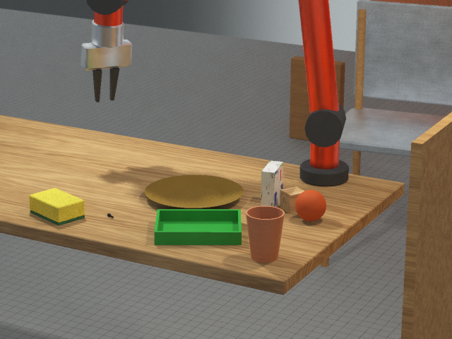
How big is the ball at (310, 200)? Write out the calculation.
Real size: about 6.4 cm
Edge pixels: (310, 190), (310, 220)
Size in the image = 220 - 190 = 30 px
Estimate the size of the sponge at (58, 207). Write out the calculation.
Real size: about 12.9 cm
Edge pixels: (29, 195), (83, 218)
Size in the image = sqrt((83 - 29)^2 + (218 - 195)^2) = 59 px
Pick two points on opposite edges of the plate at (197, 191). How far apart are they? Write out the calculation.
Real size: about 21.9 cm
Edge pixels: (145, 191), (243, 191)
Size in the image = 243 - 145 = 98 px
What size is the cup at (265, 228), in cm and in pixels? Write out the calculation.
Real size: about 11.3 cm
Edge pixels: (265, 206), (265, 262)
Size in the image = 262 - 206 = 56 px
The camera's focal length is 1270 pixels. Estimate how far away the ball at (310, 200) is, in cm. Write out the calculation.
Depth = focal length * real size / size in the image = 1270 * 6.4 / 30 = 270.9 cm
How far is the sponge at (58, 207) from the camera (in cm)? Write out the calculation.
Depth = focal length * real size / size in the image = 1270 * 12.9 / 59 = 277.7 cm
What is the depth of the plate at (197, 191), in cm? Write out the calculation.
Depth = focal length * real size / size in the image = 1270 * 21.9 / 98 = 283.8 cm
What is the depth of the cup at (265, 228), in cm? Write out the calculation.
Depth = focal length * real size / size in the image = 1270 * 11.3 / 56 = 256.3 cm
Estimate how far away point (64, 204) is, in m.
2.682
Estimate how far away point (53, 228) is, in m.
2.663
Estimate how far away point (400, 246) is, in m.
4.537
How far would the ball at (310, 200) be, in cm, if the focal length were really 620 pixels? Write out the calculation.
Depth = focal length * real size / size in the image = 620 * 6.4 / 30 = 132.3 cm
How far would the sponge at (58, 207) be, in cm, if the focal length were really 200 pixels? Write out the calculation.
Depth = focal length * real size / size in the image = 200 * 12.9 / 59 = 43.7 cm
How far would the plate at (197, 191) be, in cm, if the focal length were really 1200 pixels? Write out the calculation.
Depth = focal length * real size / size in the image = 1200 * 21.9 / 98 = 268.2 cm
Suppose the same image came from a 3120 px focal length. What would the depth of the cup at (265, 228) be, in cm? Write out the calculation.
Depth = focal length * real size / size in the image = 3120 * 11.3 / 56 = 629.6 cm
